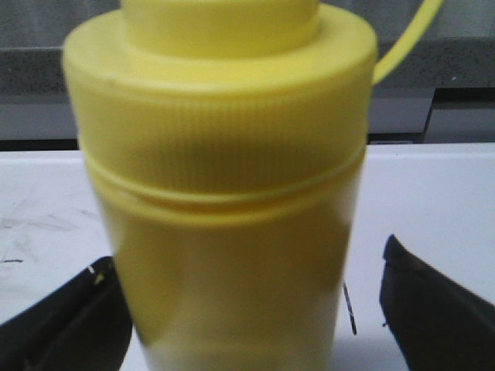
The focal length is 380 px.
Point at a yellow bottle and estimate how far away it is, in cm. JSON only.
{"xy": [220, 110], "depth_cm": 5.8}
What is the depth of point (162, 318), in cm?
8.6
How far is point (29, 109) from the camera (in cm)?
33.5
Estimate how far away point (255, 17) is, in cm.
6.4
